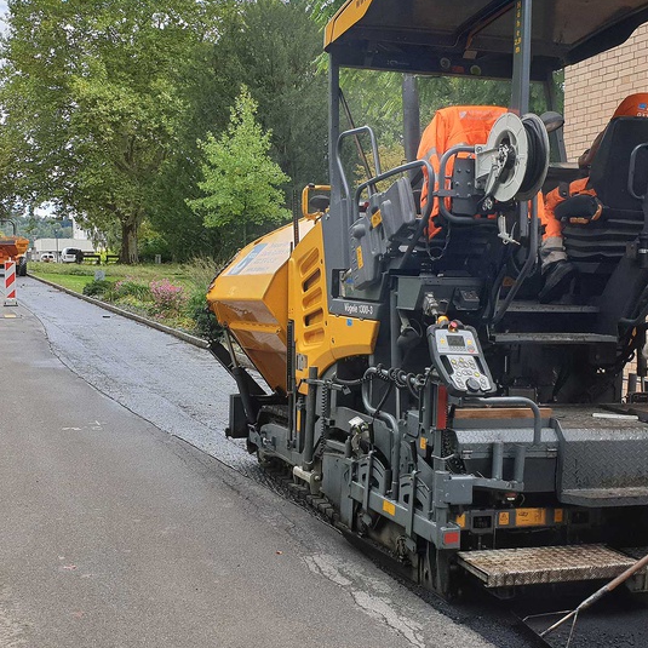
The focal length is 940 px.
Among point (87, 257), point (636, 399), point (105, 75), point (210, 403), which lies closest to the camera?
point (636, 399)

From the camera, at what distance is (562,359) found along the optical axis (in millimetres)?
5805

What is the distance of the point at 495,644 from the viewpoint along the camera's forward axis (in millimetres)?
4451

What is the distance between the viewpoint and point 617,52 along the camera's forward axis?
8.88 m

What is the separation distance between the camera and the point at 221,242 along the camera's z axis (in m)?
34.1

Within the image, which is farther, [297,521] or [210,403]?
[210,403]

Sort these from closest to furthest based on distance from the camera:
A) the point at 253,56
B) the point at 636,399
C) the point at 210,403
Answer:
the point at 636,399, the point at 210,403, the point at 253,56

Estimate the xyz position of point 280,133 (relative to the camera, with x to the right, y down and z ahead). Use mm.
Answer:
(-1389, -6050, 30121)

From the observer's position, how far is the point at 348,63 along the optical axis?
20.8 ft

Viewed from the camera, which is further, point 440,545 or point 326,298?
point 326,298

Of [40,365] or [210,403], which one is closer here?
[210,403]

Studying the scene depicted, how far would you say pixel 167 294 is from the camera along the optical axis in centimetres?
2215

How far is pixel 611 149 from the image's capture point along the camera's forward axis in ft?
17.3

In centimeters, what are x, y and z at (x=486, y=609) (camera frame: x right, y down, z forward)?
(84, 148, 488)

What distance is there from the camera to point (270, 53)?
31.1m

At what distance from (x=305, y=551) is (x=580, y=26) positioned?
3690 mm

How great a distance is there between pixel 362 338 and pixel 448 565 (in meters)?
1.43

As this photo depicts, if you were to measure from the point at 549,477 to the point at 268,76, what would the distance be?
1095 inches

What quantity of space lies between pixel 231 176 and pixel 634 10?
67.6 feet

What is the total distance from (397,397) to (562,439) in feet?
3.21

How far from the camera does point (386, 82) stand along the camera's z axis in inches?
299

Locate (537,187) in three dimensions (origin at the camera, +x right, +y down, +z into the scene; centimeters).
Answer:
(97, -62, 432)

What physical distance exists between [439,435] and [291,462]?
8.27 ft
